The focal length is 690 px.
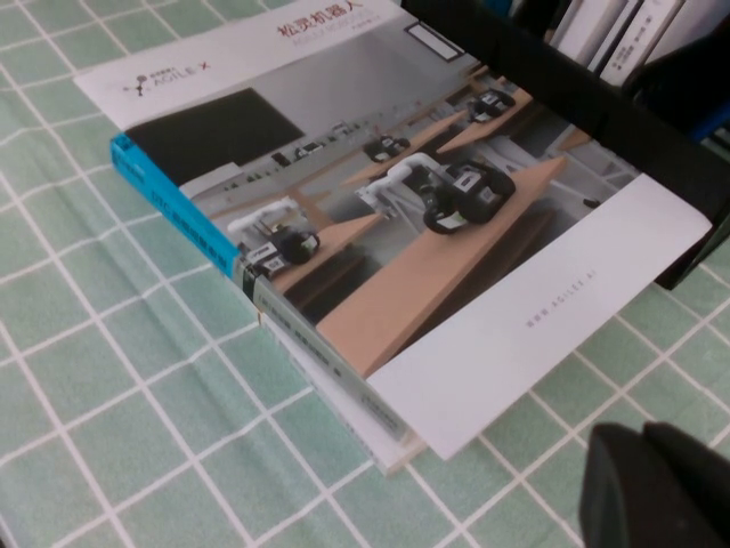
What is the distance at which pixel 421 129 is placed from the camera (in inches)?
14.17

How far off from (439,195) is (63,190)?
0.653ft

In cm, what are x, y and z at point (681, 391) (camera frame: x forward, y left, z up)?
(34.2, -16.0, -5.4)

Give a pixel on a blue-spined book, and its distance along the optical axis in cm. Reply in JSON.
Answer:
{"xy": [181, 212], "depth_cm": 31.8}

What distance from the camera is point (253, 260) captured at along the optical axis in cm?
29.7

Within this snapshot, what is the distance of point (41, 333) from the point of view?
320mm

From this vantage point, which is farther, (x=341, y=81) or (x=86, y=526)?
(x=341, y=81)

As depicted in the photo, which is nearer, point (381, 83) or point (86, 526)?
point (86, 526)

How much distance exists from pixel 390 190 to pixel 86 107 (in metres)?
0.196

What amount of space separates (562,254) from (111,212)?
0.229 metres

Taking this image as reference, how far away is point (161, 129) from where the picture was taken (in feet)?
1.113

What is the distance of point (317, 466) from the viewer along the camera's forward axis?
0.299 meters

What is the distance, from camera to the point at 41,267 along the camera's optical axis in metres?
0.340

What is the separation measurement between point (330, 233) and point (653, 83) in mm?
198

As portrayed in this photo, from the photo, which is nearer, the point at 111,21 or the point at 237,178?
the point at 237,178

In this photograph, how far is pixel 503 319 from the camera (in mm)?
294

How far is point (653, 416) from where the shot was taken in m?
0.332

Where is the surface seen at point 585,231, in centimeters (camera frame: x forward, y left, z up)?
(32.8, -10.9, 2.4)
